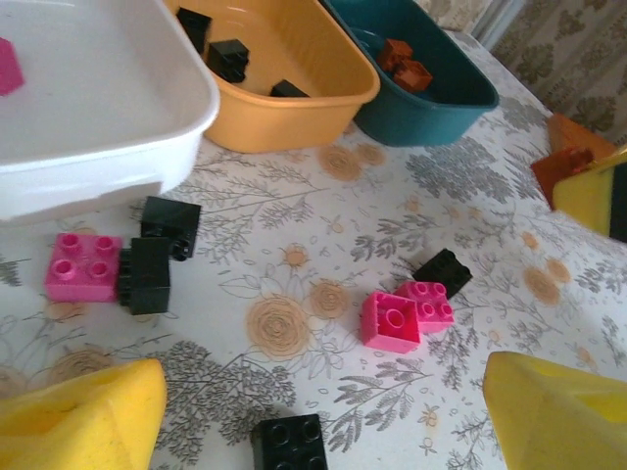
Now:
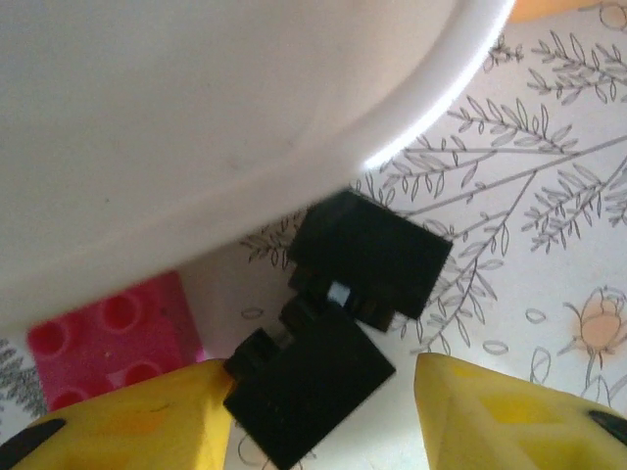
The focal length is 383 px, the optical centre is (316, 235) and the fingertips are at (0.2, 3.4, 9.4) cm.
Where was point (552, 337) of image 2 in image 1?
[274, 259]
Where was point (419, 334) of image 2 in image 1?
[214, 255]
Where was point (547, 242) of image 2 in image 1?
[269, 226]
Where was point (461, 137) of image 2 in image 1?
[231, 189]
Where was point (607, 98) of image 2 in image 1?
[290, 181]
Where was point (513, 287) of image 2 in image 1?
[256, 241]
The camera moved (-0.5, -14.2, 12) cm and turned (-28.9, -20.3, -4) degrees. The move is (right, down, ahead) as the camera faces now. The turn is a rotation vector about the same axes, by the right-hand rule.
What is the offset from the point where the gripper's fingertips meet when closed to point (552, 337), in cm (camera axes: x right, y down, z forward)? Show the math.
In image 1: (274, 259)
Lens distortion: small
Without the rotation = (274, 259) rotated by (28.9, 20.3, 4) degrees = (424, 51)
Shift in y = 51 - 337 = -286 px
Pixels from centre = 51 - 235 = -184 px
Depth = (focal length * move down - pixels from centre * move ahead) / shift = (383 * (-14.2) - (-184) * 12) / (-286) = (-5438.6 - (-2208)) / (-286) = -3230.6 / (-286) = 11.3 cm
Right of the camera = (x - centre x) * depth / focal length = (552 - 316) * 11.3 / 383 = 7.0 cm
Down from the camera = (y - centre y) * depth / focal length = (337 - 235) * 11.3 / 383 = 3.0 cm
Offset = (right, down, depth) - fingertips = (7.0, 3.0, 11.3) - (0.2, 3.4, 9.4) = (6.8, -0.4, 1.9) cm
Between the fingers? no
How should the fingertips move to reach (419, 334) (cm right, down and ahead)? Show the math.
In image 1: (214, 255)
Lens distortion: small
Without the rotation = (214, 255) rotated by (28.9, 20.3, 4) degrees = (358, 46)
Shift in y = 46 - 334 = -288 px
Pixels from centre = 46 - 235 = -189 px
Depth = (focal length * move down - pixels from centre * move ahead) / shift = (383 * (-14.2) - (-189) * 12) / (-288) = (-5438.6 - (-2268)) / (-288) = -3170.6 / (-288) = 11.0 cm
Right of the camera = (x - centre x) * depth / focal length = (419 - 316) * 11.0 / 383 = 3.0 cm
Down from the camera = (y - centre y) * depth / focal length = (334 - 235) * 11.0 / 383 = 2.8 cm
Offset = (right, down, depth) - fingertips = (3.0, 2.8, 11.0) - (0.2, 3.4, 9.4) = (2.8, -0.6, 1.6) cm
Between the fingers? no
